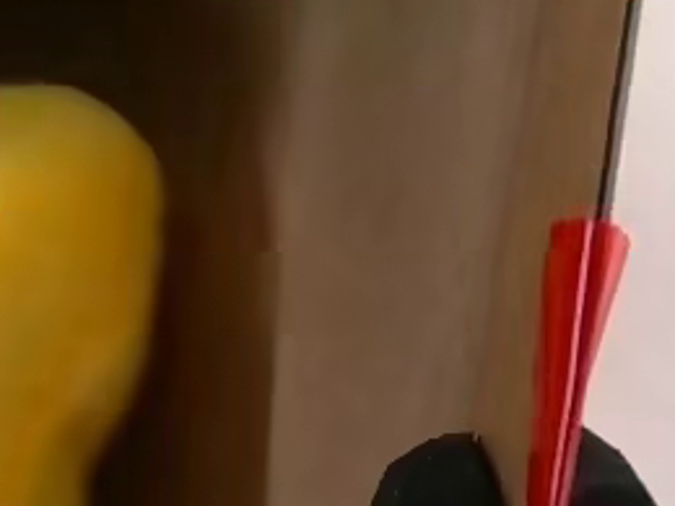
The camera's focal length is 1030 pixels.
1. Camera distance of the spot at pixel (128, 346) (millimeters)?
135
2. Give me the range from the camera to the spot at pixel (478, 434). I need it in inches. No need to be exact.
4
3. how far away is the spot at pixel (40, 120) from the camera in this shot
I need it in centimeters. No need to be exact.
13
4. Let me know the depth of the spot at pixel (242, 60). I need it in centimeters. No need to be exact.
15
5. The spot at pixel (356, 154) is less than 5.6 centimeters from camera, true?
No
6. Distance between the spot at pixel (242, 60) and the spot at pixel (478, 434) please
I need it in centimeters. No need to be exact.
7
